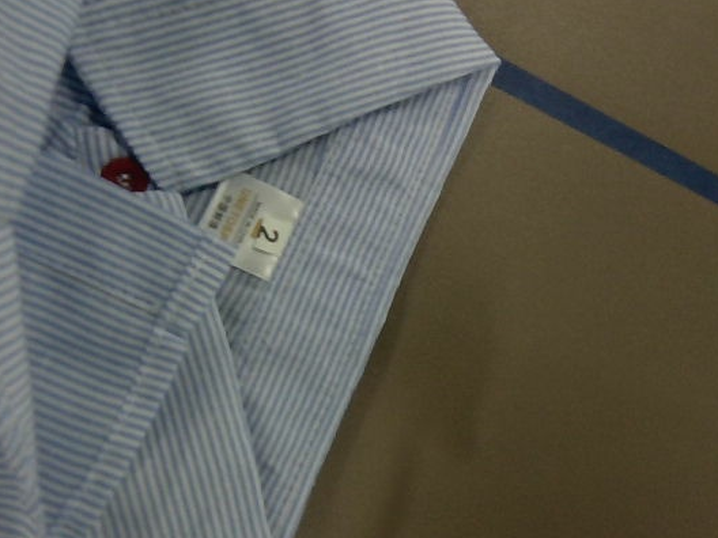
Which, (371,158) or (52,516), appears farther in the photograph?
(371,158)

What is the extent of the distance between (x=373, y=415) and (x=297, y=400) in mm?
25

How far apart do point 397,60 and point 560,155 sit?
0.065m

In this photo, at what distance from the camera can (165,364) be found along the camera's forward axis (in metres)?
0.163

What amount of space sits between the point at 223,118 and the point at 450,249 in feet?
0.259

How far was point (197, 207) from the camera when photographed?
177 millimetres

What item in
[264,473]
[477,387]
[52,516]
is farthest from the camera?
[477,387]

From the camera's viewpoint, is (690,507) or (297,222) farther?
(690,507)

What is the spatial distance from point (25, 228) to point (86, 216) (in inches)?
0.56

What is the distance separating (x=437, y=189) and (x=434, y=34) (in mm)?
47

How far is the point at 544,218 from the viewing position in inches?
8.16

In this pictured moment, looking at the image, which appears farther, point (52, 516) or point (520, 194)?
point (520, 194)

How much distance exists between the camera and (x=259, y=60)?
178mm

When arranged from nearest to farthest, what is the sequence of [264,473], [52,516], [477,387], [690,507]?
1. [52,516]
2. [264,473]
3. [477,387]
4. [690,507]

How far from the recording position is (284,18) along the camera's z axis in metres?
0.179

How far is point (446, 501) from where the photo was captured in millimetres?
196

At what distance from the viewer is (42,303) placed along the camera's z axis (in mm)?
156

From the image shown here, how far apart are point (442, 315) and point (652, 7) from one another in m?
0.134

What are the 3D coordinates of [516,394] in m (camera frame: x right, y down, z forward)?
(0.051, 0.041, 0.203)

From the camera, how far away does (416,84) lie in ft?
0.626

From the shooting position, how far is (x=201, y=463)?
165 mm

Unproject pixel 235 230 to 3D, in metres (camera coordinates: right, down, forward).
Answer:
(-0.035, -0.011, 0.179)

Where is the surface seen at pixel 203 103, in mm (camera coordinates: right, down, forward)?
(-43, -45, 173)
